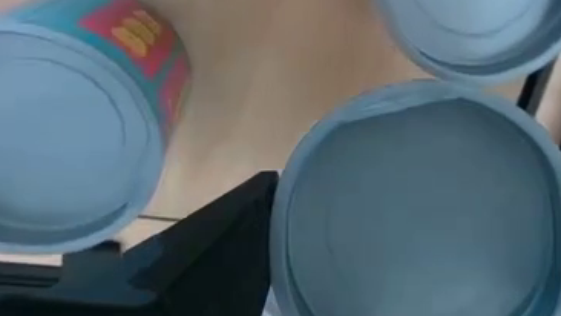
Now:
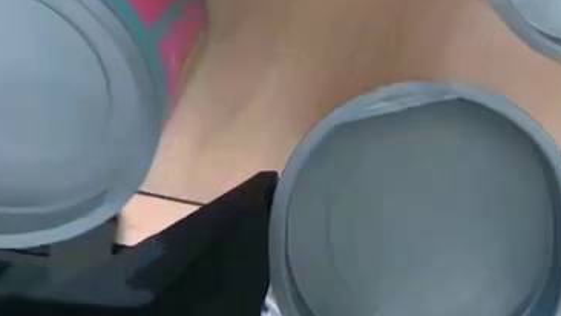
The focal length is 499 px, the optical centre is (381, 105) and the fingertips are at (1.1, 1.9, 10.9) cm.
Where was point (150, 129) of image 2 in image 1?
[157, 153]
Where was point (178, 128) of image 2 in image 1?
[174, 157]
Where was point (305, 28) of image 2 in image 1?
[271, 70]
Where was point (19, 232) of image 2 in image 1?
[53, 243]
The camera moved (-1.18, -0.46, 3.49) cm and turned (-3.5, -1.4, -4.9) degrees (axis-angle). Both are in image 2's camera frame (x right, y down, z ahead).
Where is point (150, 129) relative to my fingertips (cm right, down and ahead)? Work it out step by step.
In image 1: (157, 153)
Lens distortion: small
With the camera's turn undone = (157, 153) rotated by (3.5, 1.4, 4.9) degrees = (170, 104)
Parallax in y = 104 - 129 = -25 px
Pixels from centre = 104 - 105 = -1 px
Depth = (focal length * move down - pixels from centre * move ahead) / parallax = (499 * (-0.46) - (-1) * 3.49) / (-25) = (-229.54 - (-3.49)) / (-25) = -226.05 / (-25) = 9.0 cm
Right of the camera = (x - centre x) * depth / focal length = (150 - 381) * 9.0 / 499 = -4.2 cm
Down from the camera = (y - centre y) * depth / focal length = (129 - 105) * 9.0 / 499 = 0.4 cm
Offset = (right, down, depth) - fingertips = (-4.2, 0.4, 9.0) - (1.1, 1.9, 10.9) = (-5.3, -1.5, -1.9) cm
If I closed now, would that point be between the fingertips? no
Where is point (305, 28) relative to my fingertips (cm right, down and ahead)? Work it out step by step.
In image 1: (271, 70)
Lens distortion: small
With the camera's turn undone = (271, 70) rotated by (3.5, 1.4, 4.9) degrees = (288, 31)
Parallax in x = 288 - 305 = -17 px
Pixels from centre = 288 - 381 = -93 px
Depth = (focal length * move right - pixels from centre * move ahead) / parallax = (499 * (-1.18) - (-93) * 3.49) / (-17) = (-588.82 - (-324.57)) / (-17) = -264.25 / (-17) = 15.5 cm
Right of the camera = (x - centre x) * depth / focal length = (305 - 381) * 15.5 / 499 = -2.4 cm
Down from the camera = (y - centre y) * depth / focal length = (28 - 105) * 15.5 / 499 = -2.4 cm
Offset = (right, down, depth) - fingertips = (-2.4, -2.4, 15.5) - (1.1, 1.9, 10.9) = (-3.5, -4.3, 4.6) cm
If I closed now, would that point be between the fingertips? no
